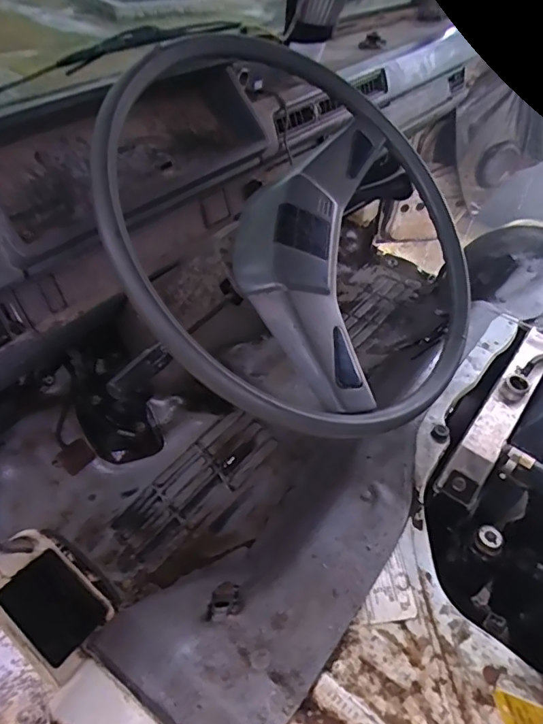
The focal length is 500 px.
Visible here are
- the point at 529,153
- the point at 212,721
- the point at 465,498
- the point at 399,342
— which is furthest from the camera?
the point at 529,153

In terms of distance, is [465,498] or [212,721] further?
[465,498]

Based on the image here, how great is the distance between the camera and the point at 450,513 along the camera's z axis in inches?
30.91

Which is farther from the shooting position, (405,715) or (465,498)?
(465,498)

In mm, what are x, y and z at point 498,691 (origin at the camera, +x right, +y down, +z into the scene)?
(281, 409, 619)

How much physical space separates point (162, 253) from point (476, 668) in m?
0.67

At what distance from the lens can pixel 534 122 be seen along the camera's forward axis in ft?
4.98

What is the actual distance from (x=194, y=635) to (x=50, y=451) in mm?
554

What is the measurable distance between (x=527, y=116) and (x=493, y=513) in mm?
1271

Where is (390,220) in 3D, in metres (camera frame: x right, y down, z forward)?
(0.408, -0.482, 1.705)

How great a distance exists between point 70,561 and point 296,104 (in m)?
0.89

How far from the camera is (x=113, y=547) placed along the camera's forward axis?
0.96 metres

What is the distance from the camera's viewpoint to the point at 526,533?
945 millimetres

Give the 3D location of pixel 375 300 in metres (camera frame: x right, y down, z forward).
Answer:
(0.316, -0.186, 1.511)

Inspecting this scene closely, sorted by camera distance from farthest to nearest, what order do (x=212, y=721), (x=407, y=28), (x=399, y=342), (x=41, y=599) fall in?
1. (x=399, y=342)
2. (x=407, y=28)
3. (x=41, y=599)
4. (x=212, y=721)

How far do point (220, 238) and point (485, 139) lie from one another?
4.524 ft

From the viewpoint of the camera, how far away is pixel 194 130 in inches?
25.85

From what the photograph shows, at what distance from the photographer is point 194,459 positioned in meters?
1.09

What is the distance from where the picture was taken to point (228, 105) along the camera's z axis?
25.90 inches

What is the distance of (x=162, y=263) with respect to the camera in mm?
675

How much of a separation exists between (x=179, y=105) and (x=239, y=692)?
29.29 inches

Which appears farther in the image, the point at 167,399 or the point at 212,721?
the point at 167,399

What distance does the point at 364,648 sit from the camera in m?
0.66
